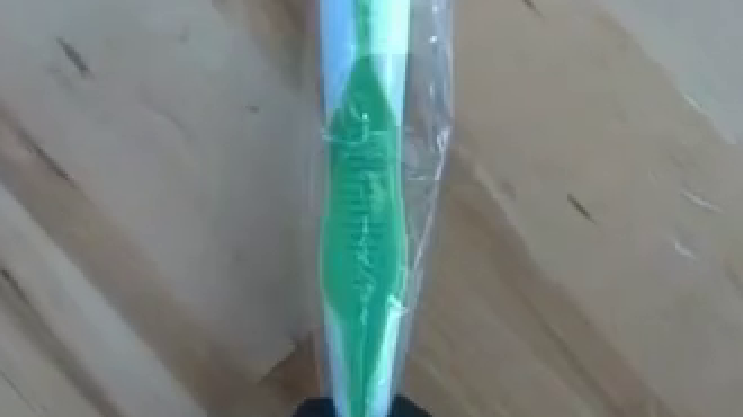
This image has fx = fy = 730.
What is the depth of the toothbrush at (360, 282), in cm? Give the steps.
Real size ≈ 1.2 cm
Opposite edges: (320, 282), (406, 282)
Size in pixels = 406 - 320 = 86 px
Distance from the camera = focal length · real size / size in pixels = 730 · 1.2 / 86 = 10.2 cm
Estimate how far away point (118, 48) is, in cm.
11.5
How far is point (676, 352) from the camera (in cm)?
10.9
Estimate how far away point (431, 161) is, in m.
0.112
